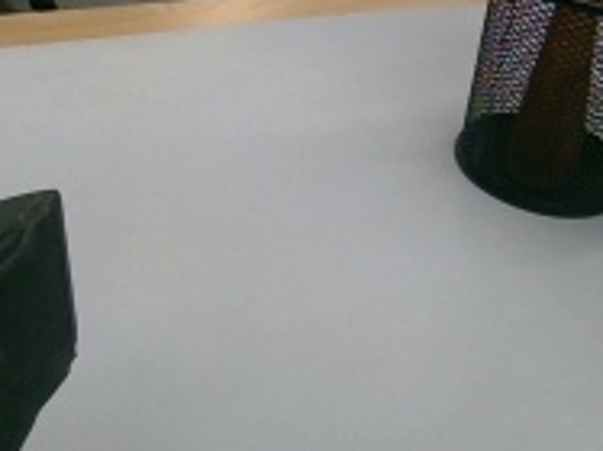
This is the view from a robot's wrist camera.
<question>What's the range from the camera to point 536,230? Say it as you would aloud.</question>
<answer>thirty centimetres</answer>
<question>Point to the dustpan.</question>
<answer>dustpan not found</answer>
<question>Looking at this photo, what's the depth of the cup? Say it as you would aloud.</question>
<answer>twenty-eight centimetres</answer>
